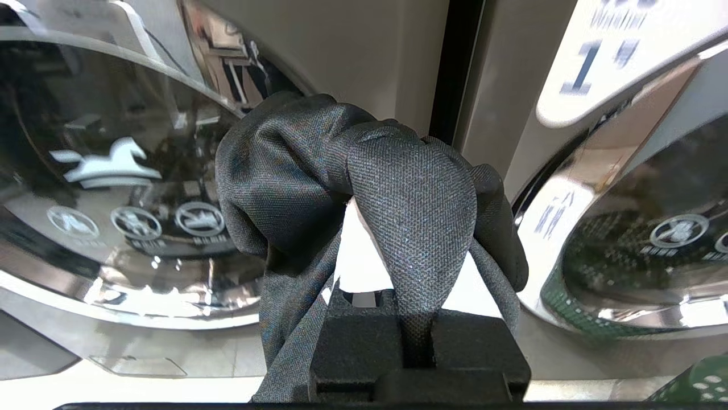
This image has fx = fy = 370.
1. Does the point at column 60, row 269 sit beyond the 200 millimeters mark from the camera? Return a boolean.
true
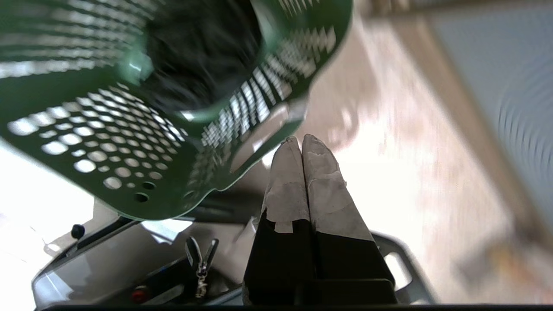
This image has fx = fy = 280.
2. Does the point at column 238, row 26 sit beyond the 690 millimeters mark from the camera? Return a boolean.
false
